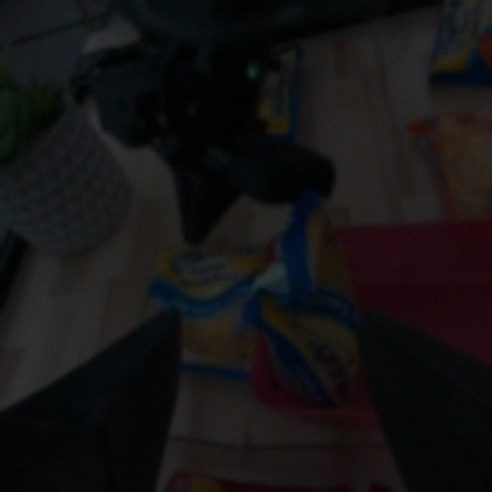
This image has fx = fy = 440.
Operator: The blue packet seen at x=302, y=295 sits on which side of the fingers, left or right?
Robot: right
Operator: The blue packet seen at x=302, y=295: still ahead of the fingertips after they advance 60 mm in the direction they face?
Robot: yep
